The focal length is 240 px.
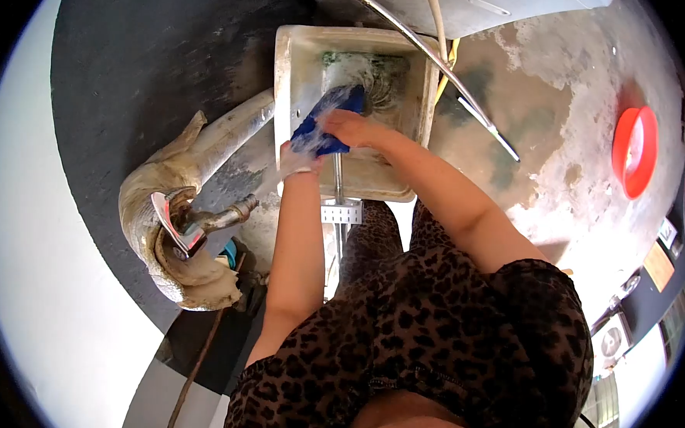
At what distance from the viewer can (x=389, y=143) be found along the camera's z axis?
1.179ft

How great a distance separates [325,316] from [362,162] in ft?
2.04

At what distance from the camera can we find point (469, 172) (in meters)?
1.03

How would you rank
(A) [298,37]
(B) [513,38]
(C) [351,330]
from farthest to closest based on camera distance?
1. (B) [513,38]
2. (A) [298,37]
3. (C) [351,330]

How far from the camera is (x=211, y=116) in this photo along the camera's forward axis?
372 mm

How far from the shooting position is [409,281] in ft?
0.91

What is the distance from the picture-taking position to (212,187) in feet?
1.43

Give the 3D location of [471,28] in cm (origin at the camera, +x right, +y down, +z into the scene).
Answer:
(39.3, -55.2, 46.6)

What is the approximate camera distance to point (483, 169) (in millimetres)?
1006

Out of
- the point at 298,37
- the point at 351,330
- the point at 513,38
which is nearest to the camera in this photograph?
the point at 351,330

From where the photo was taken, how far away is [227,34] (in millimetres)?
332

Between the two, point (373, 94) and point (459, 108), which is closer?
point (373, 94)

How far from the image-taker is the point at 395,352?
18.3 cm

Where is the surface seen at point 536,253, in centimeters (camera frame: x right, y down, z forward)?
(21.6, 4.7, 19.7)

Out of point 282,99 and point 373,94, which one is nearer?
point 282,99

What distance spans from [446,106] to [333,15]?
1.997ft

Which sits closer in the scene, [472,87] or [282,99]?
[282,99]

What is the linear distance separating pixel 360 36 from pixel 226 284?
0.58 m

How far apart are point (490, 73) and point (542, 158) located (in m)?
0.57

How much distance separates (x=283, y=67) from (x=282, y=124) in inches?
5.75

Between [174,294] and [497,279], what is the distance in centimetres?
28.8

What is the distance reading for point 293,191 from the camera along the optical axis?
1.224ft

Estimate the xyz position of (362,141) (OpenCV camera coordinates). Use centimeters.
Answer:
(3.4, -12.0, 37.8)
